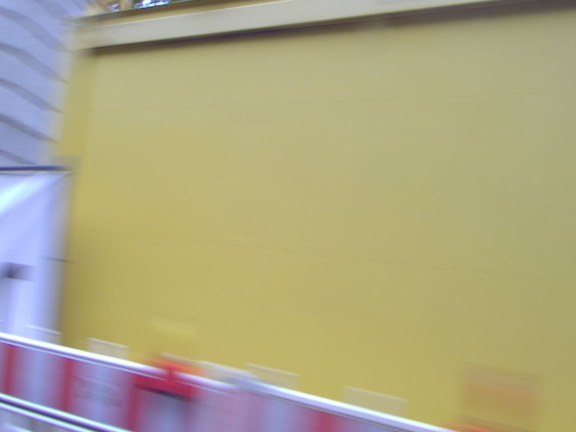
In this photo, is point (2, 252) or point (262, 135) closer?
point (262, 135)

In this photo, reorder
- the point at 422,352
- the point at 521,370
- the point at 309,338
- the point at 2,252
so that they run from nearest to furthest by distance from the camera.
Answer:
1. the point at 521,370
2. the point at 422,352
3. the point at 309,338
4. the point at 2,252

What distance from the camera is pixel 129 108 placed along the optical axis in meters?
3.17

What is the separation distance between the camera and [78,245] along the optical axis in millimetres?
3214

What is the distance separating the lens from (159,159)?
3.01 meters

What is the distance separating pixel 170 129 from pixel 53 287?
1.07m

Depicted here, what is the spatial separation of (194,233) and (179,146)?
0.46 meters

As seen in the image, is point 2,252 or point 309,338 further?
point 2,252

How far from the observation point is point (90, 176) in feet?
10.6

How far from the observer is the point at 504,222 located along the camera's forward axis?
7.64 feet

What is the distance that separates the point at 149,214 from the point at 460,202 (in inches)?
60.4

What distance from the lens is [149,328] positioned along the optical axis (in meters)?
2.86

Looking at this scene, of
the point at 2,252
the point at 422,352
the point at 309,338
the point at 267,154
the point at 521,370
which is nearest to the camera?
the point at 521,370

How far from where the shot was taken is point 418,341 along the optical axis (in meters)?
2.35

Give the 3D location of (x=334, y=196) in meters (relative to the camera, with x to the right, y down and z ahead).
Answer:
(0.20, -0.08, 2.60)

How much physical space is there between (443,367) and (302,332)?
23.7 inches

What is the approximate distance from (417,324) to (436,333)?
0.08 metres

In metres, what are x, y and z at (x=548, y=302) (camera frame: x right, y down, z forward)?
(0.94, 0.31, 2.20)

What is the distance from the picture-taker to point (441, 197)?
243 cm

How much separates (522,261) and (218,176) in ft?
4.60

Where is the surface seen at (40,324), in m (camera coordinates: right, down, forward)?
(-1.34, 0.56, 2.94)

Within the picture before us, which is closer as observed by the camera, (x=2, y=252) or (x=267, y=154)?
(x=267, y=154)

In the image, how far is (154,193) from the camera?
2981 millimetres
